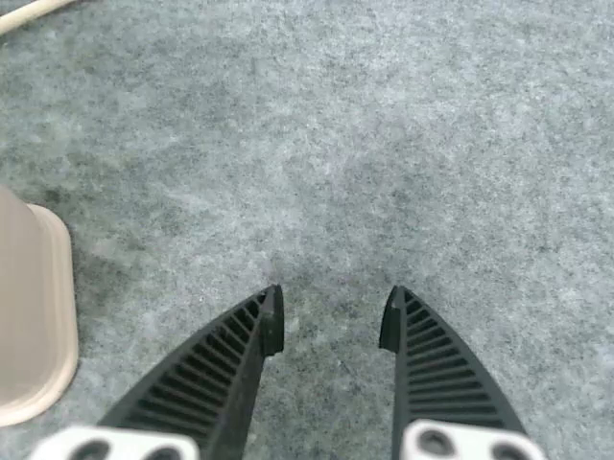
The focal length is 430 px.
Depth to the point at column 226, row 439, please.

83 mm

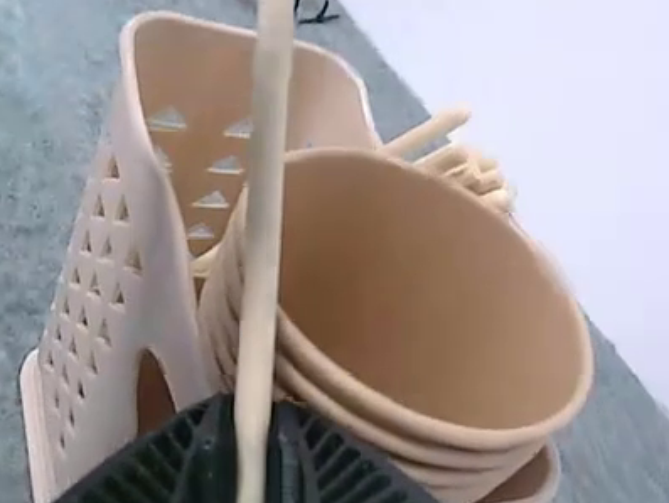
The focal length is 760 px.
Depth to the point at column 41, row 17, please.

509 mm

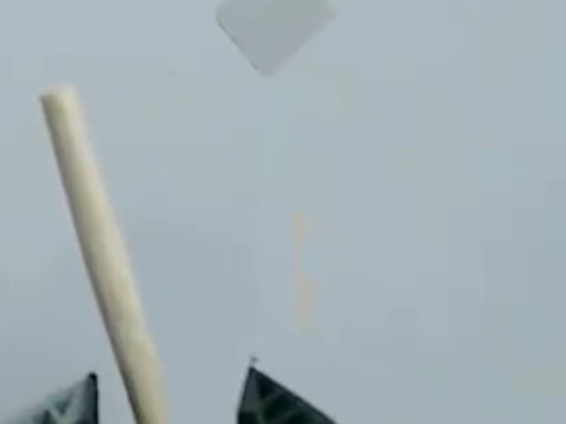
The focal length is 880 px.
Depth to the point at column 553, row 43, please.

477 mm

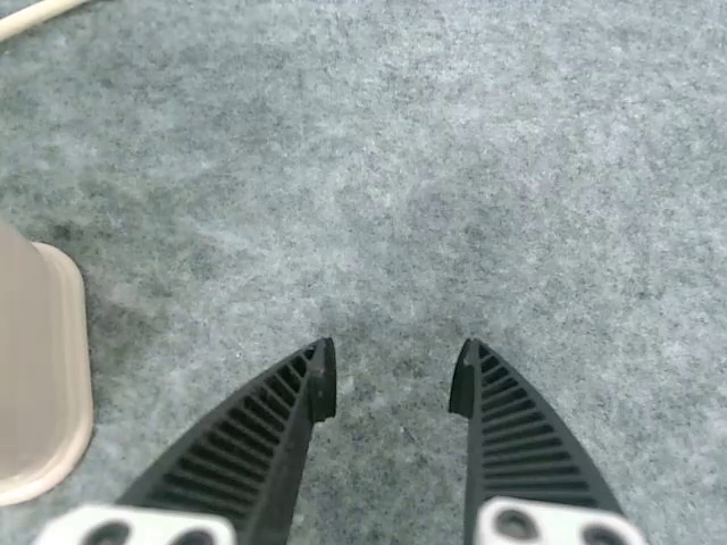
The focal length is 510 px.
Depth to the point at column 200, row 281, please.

159 mm

